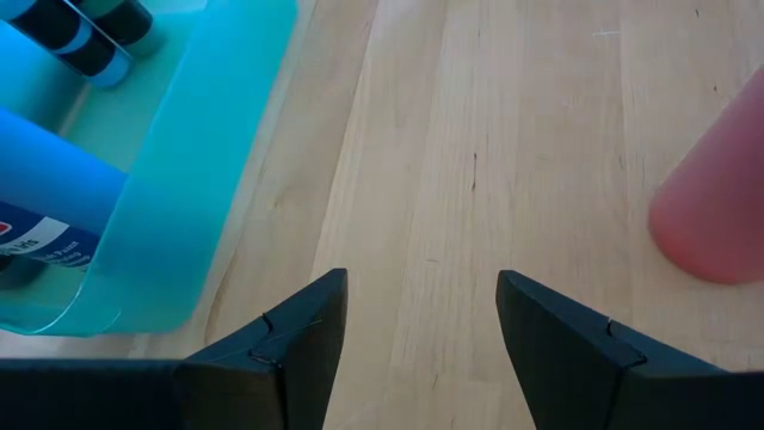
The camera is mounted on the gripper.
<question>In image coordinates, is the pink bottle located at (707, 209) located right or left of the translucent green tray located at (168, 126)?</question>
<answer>right</answer>
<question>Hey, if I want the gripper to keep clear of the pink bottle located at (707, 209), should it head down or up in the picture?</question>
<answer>down</answer>
